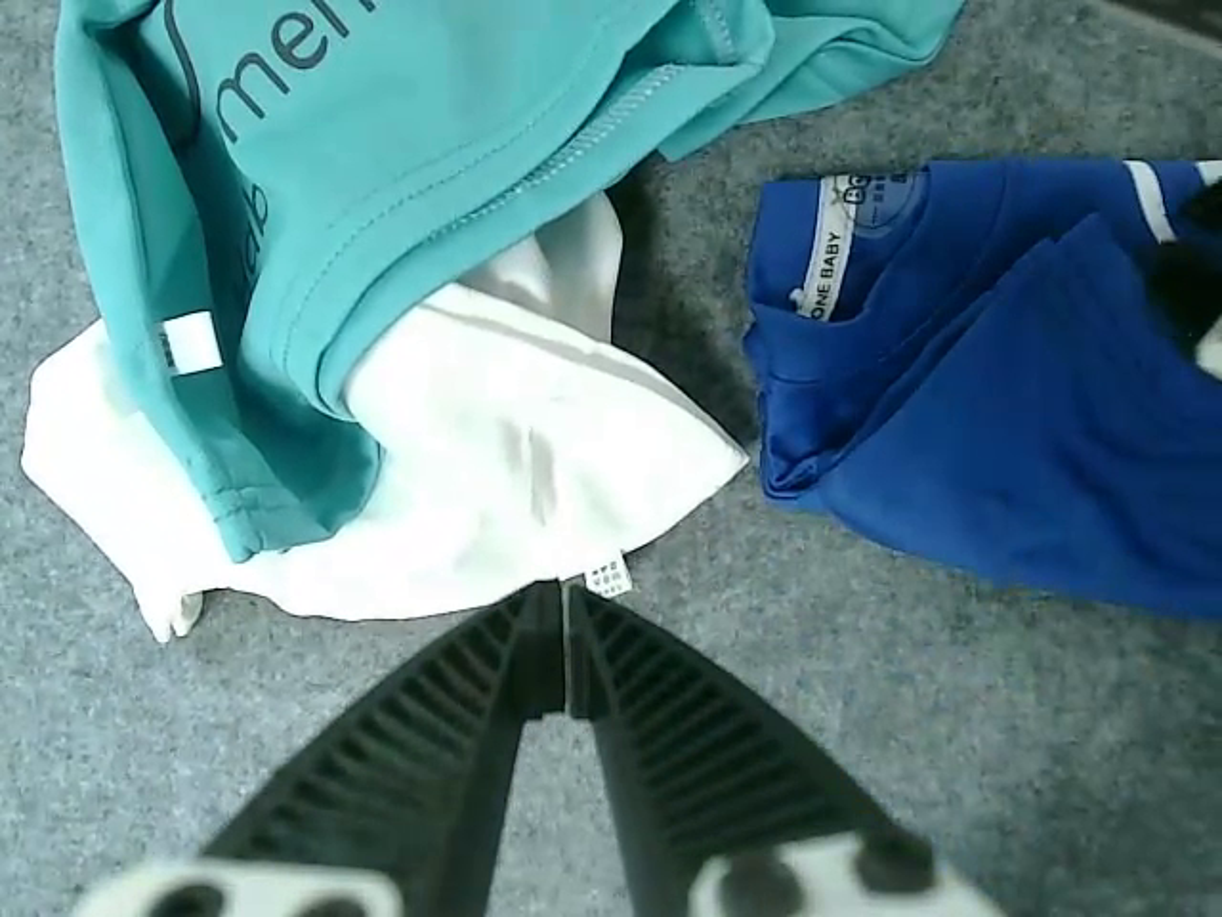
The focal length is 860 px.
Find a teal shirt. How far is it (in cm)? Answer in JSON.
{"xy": [291, 167], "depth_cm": 20.1}
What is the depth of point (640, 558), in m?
0.274
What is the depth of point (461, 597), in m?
0.258
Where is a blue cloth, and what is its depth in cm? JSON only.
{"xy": [990, 405], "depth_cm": 23.0}
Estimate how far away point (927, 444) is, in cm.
23.1
